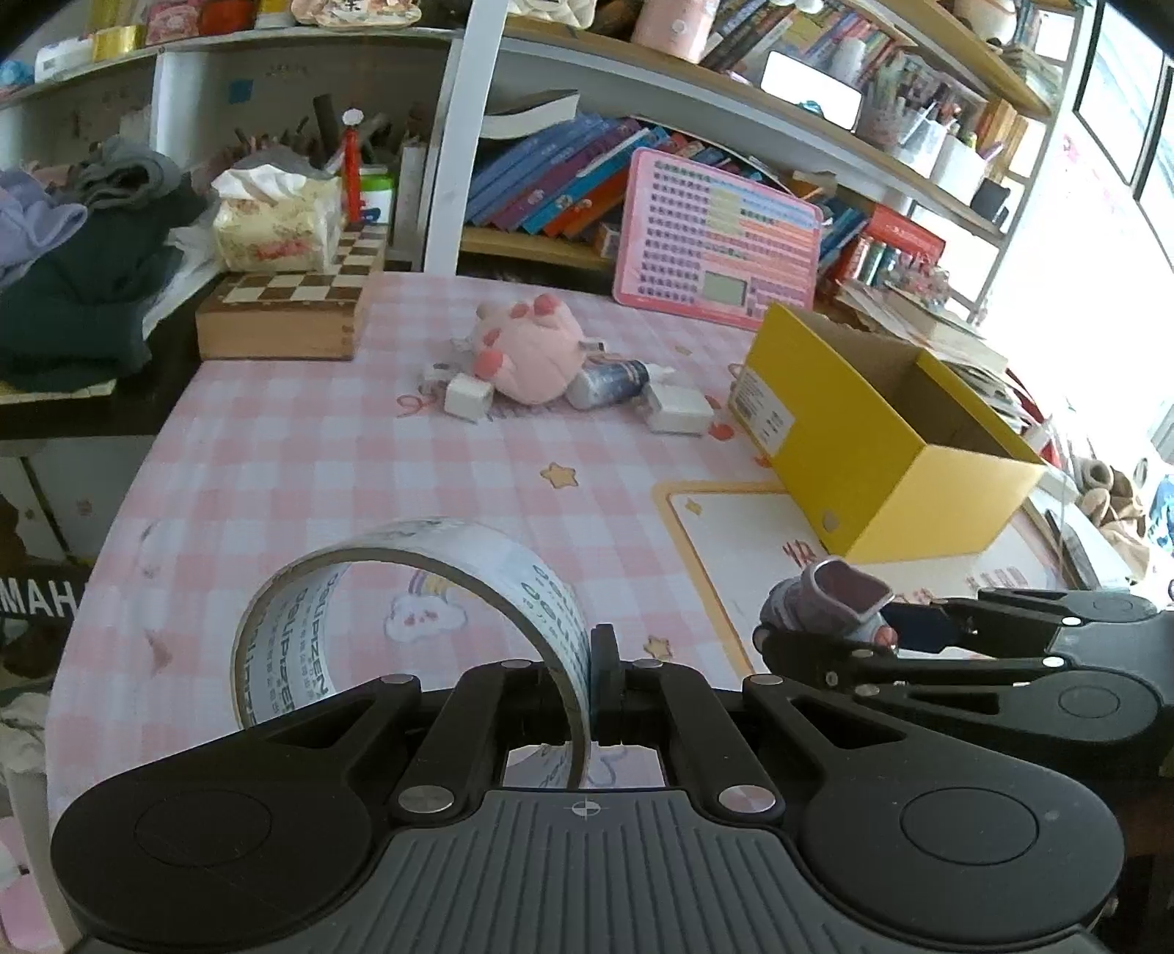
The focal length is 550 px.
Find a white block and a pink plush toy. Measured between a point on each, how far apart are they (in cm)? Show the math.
White block: pixel (467, 395), depth ~ 38.3 cm
Pink plush toy: pixel (527, 349), depth ~ 39.0 cm
Gap in the image plane ~ 5.6 cm
Depth gap = 39.0 - 38.3 = 0.7 cm
Total distance = sqrt(gap in the image plane**2 + depth gap**2) = sqrt(5.6**2 + 0.7**2) = 5.6 cm
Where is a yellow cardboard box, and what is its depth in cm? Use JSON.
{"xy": [890, 455], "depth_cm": 33.1}
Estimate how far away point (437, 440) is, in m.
0.371
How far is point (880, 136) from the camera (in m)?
0.581
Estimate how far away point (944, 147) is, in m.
0.577
